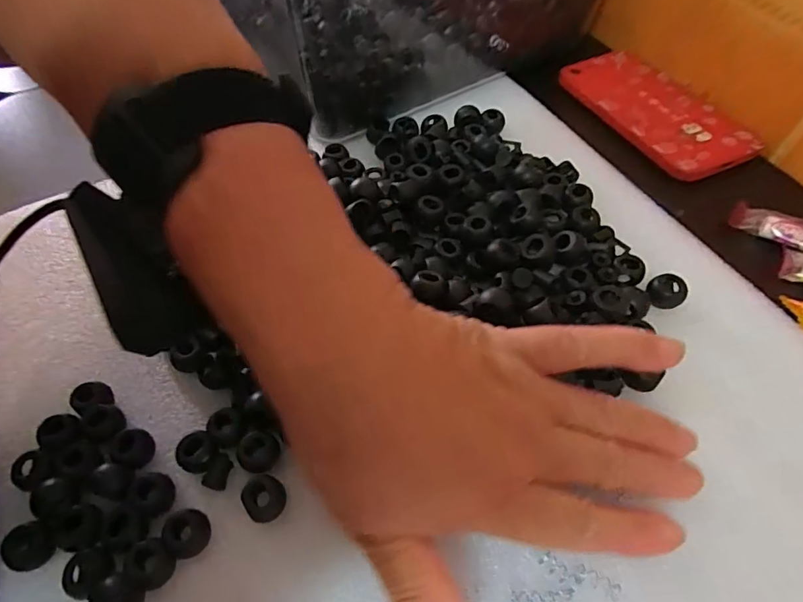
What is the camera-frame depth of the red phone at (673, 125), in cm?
33.2
